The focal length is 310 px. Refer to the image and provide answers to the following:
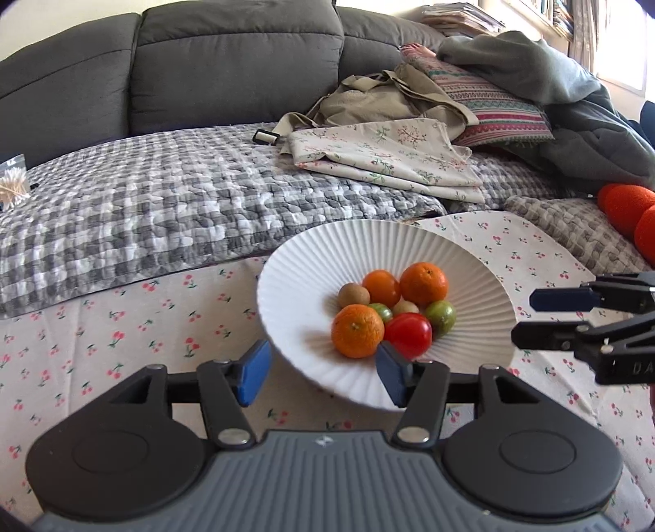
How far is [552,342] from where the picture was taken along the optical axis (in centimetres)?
13.7

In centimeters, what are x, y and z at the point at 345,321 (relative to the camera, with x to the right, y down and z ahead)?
(1.4, 3.1, 20.0)

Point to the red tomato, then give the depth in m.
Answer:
(408, 334), 0.204 m

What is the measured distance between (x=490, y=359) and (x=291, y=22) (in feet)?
2.928

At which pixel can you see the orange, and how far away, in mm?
(357,330), 196 mm

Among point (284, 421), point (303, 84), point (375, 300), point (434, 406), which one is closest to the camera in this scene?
point (434, 406)

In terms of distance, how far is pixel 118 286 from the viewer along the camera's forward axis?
26.3 cm

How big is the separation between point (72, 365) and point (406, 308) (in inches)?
11.56

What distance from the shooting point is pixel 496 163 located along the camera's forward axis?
53.5cm

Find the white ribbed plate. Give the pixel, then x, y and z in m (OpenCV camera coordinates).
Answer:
(483, 287), at (0.148, 0.011, 0.255)

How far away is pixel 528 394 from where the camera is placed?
0.067 m

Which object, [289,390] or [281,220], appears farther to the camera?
[281,220]

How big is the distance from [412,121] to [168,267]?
1.637 ft

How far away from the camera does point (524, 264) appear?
33.4 cm

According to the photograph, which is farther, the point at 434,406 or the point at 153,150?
the point at 153,150

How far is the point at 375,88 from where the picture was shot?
650 millimetres

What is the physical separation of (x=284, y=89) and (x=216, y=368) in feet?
2.507

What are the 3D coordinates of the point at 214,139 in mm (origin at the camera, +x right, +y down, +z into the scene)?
(-228, -285, 566)

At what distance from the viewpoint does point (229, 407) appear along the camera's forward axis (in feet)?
0.230

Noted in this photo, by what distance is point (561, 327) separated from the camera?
13.4 cm
